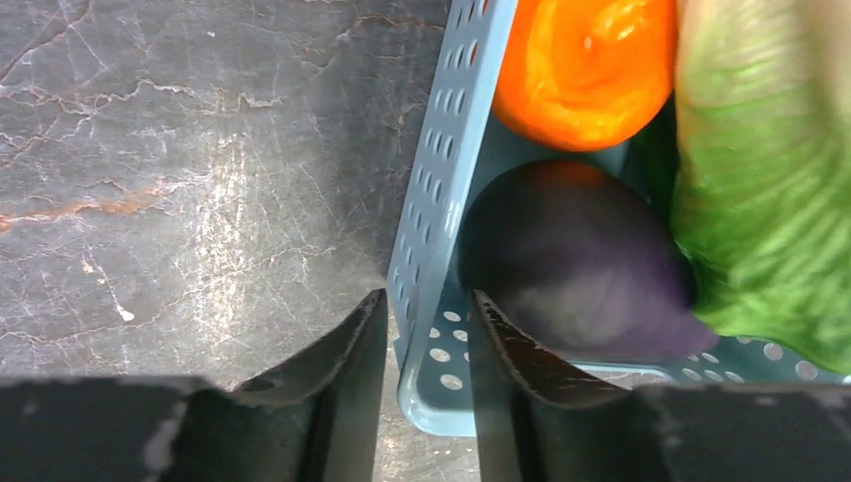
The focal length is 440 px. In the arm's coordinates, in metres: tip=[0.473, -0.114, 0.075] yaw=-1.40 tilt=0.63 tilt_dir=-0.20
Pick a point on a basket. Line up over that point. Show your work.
Basket: pixel (465, 136)
Going straight down, the gripper lands at: (406, 261)
Offset right in the image ~ 0.004 m
Offset up in the image ~ 0.055 m
Image right, in the arm's axes = (cos(yaw), sin(yaw)) = (cos(-1.40), sin(-1.40)) = (0.170, -0.985)
Image up, in the arm's axes = (-sin(yaw), cos(yaw)) = (0.985, 0.170)
Move = offset right * image right + offset up * image up = 0.004 * (0.170, -0.985) + 0.055 * (0.985, 0.170) = (0.055, 0.005) m
Goal = tip + move = (0.473, -0.114) + (0.055, 0.005) = (0.528, -0.109) m
Length of the move = sqrt(0.055**2 + 0.005**2) = 0.055 m
Lined up to begin with (within 0.02 m)? 0.055 >= 0.02, so no
